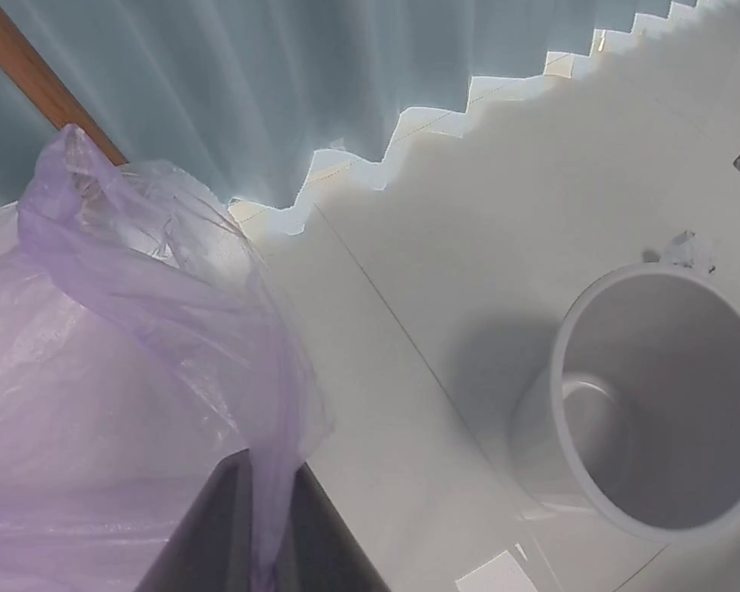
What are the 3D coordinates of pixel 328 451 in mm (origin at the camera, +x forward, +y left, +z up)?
(526, 49, -212)

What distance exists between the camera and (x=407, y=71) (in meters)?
0.70

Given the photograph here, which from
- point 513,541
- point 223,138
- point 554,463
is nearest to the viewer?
point 554,463

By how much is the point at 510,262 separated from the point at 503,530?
38.2 centimetres

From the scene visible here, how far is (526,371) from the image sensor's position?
0.56 meters

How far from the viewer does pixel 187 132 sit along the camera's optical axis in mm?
538

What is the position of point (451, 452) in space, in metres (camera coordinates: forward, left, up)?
(0.515, -0.112, -0.203)

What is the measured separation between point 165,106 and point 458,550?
716mm

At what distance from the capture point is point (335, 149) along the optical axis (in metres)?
0.74

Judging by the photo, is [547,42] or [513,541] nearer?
[513,541]

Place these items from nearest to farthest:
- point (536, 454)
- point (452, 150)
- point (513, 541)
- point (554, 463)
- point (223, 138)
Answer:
point (554, 463)
point (536, 454)
point (513, 541)
point (223, 138)
point (452, 150)

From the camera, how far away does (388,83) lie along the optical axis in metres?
0.64

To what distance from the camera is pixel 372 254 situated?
67.0cm

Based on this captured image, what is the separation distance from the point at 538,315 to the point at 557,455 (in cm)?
31.9

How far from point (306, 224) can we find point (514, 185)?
389 millimetres

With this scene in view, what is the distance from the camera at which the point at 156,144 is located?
47.3 centimetres

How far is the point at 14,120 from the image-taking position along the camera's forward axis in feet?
1.12

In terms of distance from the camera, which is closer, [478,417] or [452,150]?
[478,417]

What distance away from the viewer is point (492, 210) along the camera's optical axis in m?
0.69

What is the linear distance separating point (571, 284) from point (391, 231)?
0.991ft

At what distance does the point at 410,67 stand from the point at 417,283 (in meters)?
0.41

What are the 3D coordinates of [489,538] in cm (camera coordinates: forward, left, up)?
(46.1, -16.0, -29.6)

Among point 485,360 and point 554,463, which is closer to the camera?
point 554,463
